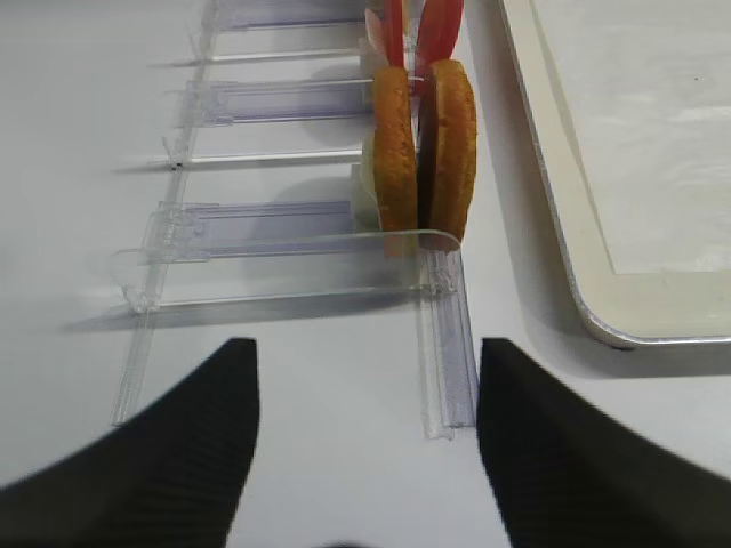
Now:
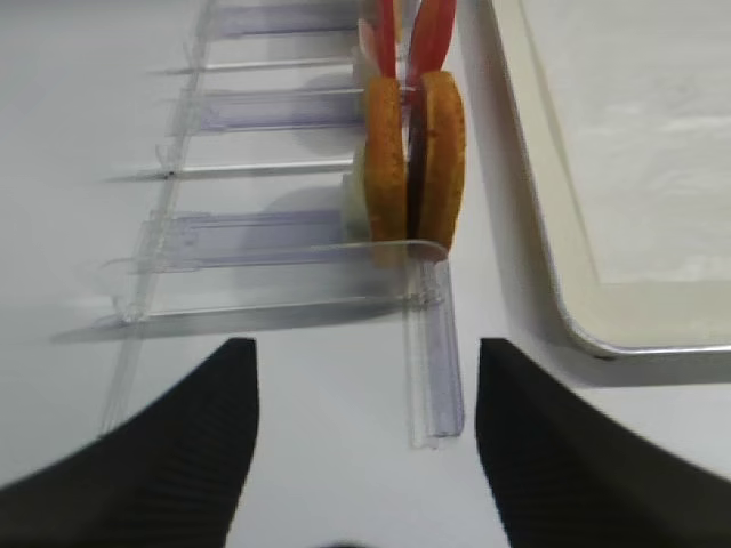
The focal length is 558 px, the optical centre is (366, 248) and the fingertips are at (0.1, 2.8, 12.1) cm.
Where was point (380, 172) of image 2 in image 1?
[390, 162]
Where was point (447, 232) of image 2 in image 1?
[459, 221]
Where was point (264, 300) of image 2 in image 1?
[275, 291]
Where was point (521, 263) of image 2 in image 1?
[535, 253]
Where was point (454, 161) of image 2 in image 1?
[465, 150]
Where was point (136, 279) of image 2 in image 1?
[145, 269]
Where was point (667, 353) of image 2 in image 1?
[687, 343]
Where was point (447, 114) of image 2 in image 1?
[457, 103]
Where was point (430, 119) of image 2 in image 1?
[439, 108]
